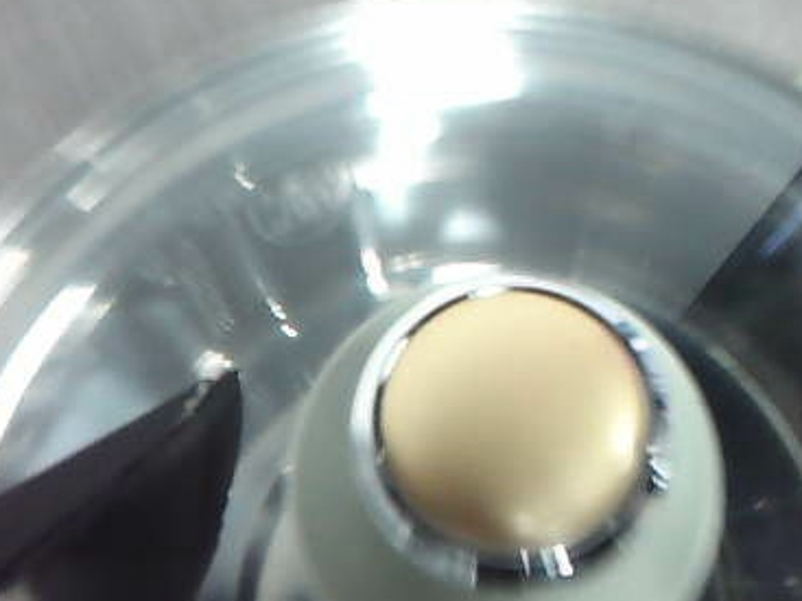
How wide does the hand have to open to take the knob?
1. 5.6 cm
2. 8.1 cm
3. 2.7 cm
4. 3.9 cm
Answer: 4
